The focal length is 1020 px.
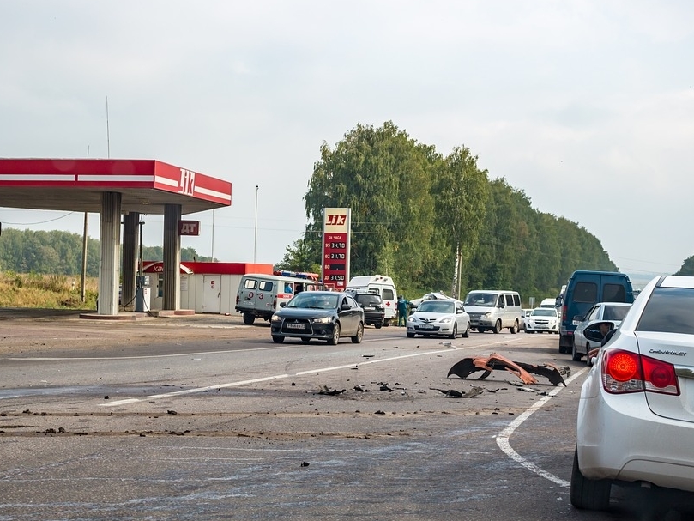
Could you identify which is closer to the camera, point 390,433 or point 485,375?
point 390,433

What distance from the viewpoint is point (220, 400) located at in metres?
12.7

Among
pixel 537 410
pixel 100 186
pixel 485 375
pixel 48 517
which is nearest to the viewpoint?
pixel 48 517

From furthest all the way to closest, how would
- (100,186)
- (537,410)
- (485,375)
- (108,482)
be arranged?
(100,186)
(485,375)
(537,410)
(108,482)

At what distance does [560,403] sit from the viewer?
1382 cm

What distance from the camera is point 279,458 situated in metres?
8.18

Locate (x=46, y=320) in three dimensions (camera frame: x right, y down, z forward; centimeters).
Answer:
(-1187, 238, 4034)

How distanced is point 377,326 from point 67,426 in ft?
144

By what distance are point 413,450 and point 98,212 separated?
54939mm

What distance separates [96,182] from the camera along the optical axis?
3942cm

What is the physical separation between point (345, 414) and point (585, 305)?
20.1 metres

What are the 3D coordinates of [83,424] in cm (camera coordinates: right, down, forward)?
(-257, 160, 993)

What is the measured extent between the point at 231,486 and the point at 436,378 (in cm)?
1098

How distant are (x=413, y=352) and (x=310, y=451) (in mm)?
18024

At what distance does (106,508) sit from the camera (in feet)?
19.9

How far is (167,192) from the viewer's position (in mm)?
41553

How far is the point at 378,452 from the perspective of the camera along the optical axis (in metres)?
8.65

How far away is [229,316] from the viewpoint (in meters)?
54.9

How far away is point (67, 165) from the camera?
129 feet

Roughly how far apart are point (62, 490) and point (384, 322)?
51636 mm

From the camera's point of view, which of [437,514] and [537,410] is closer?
[437,514]

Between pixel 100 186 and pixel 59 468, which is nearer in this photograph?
pixel 59 468

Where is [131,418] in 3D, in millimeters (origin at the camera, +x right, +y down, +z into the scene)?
(-2226, 1632, 10544)
